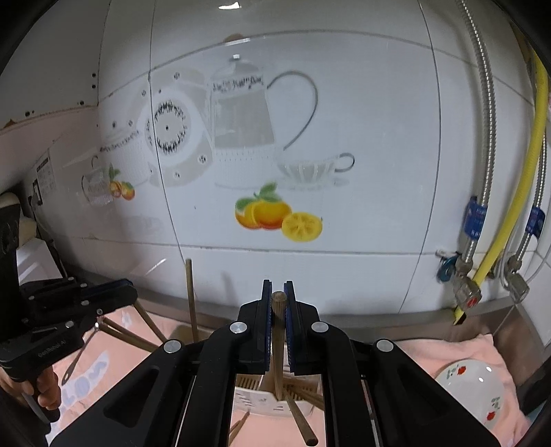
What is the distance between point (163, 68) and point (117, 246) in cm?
31.7

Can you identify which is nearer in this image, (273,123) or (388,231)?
(273,123)

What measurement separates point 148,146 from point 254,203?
161 millimetres

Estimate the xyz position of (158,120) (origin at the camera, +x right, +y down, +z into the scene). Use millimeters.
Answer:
(-141, -138, 202)

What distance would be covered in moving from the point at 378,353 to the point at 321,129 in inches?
7.41

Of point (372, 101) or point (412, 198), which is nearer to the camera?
point (372, 101)

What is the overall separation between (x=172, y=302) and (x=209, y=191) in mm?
222

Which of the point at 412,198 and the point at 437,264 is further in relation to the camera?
the point at 437,264

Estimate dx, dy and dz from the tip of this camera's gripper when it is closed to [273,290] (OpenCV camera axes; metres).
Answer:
(-0.003, 0.042, 0.160)

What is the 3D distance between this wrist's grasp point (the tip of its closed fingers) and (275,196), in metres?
0.123

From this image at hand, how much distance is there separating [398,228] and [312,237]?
0.103 m

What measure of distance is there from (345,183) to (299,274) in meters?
0.129

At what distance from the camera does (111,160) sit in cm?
23.8

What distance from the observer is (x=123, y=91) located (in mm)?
185

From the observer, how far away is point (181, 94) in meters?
0.184

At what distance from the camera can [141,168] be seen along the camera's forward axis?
23.7cm

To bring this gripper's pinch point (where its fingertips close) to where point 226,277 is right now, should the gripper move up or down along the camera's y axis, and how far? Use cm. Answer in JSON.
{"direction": "down", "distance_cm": 2.6}

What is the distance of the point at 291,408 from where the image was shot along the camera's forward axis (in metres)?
0.187

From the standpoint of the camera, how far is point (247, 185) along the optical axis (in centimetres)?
22.4

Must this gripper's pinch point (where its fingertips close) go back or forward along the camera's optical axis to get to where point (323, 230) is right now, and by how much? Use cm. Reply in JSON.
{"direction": "forward", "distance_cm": 10.4}

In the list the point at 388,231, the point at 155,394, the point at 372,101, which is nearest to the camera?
the point at 155,394

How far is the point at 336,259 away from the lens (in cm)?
24.7

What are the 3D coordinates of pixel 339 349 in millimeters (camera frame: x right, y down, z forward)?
(23, 42, 67)

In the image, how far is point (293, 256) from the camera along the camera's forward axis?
25.7 centimetres

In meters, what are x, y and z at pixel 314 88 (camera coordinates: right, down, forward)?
(0.038, -0.138, 0.164)

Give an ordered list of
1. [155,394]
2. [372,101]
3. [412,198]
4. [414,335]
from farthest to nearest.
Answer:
[414,335], [412,198], [372,101], [155,394]

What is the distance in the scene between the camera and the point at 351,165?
0.636ft
